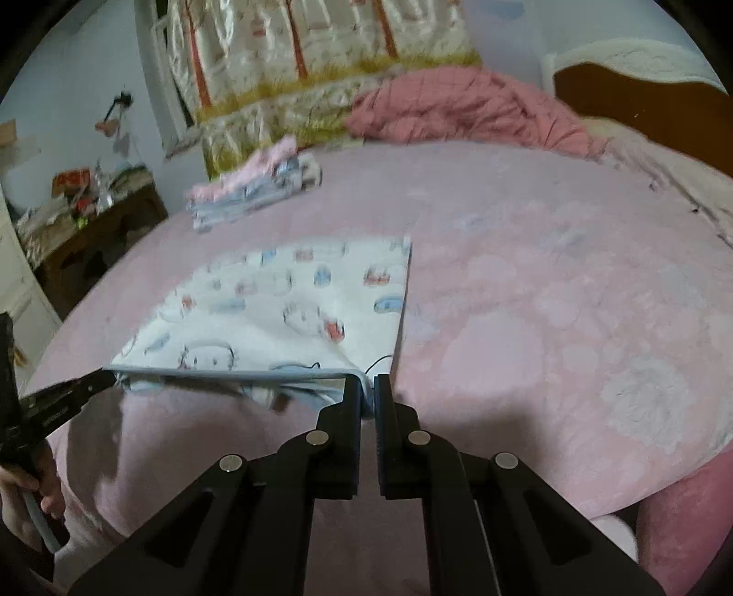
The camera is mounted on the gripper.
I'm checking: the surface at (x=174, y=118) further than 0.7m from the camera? yes
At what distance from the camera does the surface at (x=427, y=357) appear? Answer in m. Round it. 0.19m
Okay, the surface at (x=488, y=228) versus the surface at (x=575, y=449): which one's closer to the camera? the surface at (x=575, y=449)
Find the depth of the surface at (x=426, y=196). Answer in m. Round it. 0.43m
